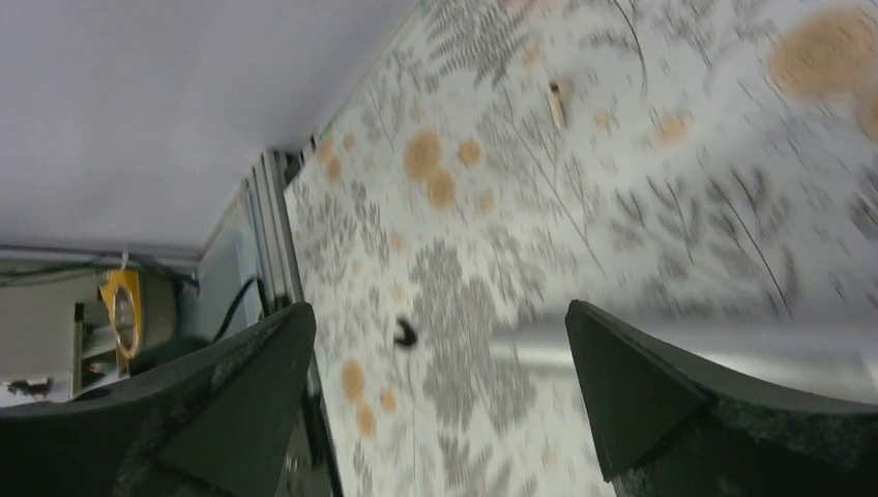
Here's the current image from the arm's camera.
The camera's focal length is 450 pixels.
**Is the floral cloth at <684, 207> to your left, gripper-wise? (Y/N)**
N

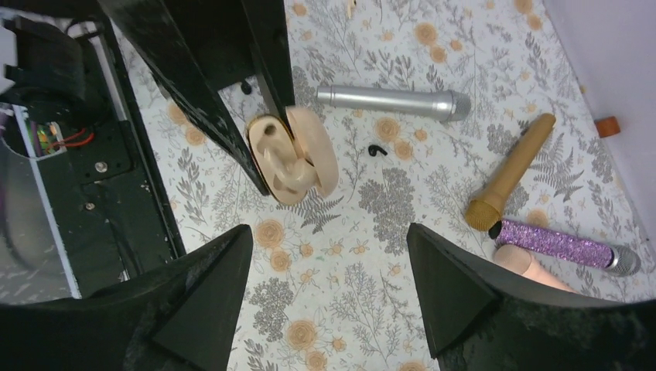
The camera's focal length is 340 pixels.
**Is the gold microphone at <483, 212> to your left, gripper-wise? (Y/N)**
N

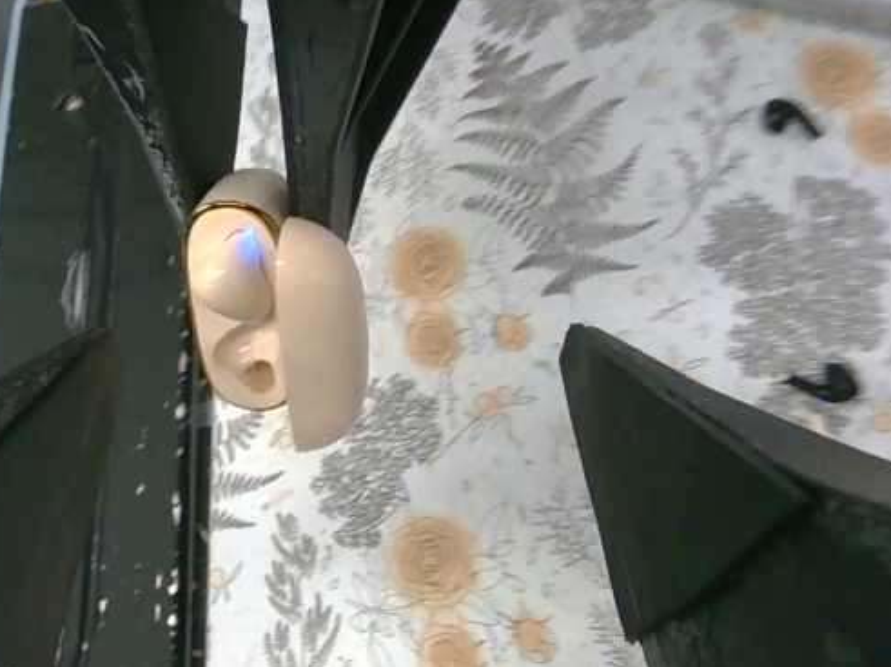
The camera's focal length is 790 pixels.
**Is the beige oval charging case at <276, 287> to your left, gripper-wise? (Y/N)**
Y

